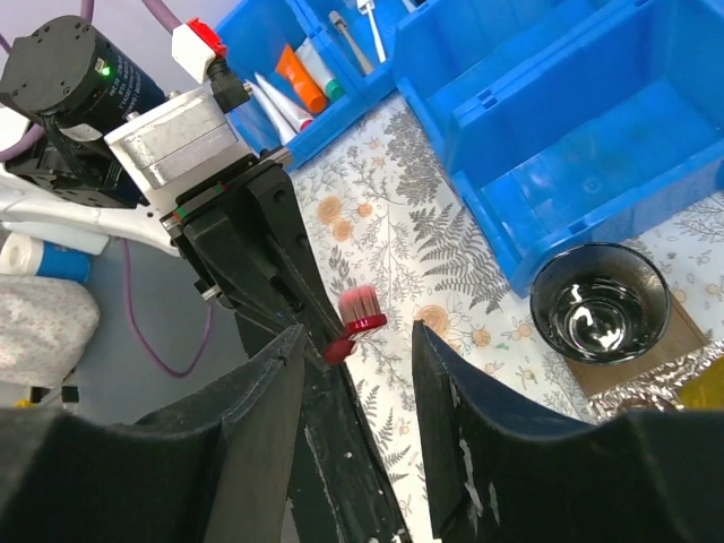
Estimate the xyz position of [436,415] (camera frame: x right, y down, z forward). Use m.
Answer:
(0.016, 0.031, 0.098)

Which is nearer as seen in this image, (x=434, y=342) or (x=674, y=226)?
(x=434, y=342)

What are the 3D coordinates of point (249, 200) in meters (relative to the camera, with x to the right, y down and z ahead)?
(-0.063, -0.042, 0.246)

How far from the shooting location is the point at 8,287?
71.1 cm

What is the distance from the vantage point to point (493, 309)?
1.499 feet

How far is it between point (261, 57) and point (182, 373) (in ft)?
1.655

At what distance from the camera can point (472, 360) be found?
454 mm

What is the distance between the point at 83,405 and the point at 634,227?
852mm

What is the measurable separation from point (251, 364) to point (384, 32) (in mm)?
643

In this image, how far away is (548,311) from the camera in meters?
0.326

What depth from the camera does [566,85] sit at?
0.397m

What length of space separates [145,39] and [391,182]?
425 millimetres

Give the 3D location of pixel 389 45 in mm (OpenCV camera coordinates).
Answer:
(38, -322, 616)

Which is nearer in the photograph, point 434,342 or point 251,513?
point 251,513

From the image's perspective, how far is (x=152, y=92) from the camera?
0.827 ft

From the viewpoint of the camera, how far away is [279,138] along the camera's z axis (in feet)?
2.117

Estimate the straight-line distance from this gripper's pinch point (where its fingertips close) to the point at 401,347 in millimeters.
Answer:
355

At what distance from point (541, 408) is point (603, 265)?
0.908ft

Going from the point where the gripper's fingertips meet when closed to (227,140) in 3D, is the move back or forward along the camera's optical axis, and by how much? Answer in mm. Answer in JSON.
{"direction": "forward", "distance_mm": 38}

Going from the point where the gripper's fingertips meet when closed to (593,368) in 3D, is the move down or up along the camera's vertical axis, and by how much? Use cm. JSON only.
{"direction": "down", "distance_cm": 5.9}

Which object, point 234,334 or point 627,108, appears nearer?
point 627,108

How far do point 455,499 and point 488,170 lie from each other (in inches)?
17.11

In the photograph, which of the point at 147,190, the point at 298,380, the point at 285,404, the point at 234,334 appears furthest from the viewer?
the point at 234,334

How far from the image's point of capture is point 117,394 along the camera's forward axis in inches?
28.39

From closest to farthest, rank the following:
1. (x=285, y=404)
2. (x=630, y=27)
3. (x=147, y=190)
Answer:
(x=285, y=404)
(x=147, y=190)
(x=630, y=27)

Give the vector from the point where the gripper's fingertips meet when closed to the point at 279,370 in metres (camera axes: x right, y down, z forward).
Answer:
(-0.017, 0.002, -0.048)

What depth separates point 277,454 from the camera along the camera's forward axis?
3.88 inches
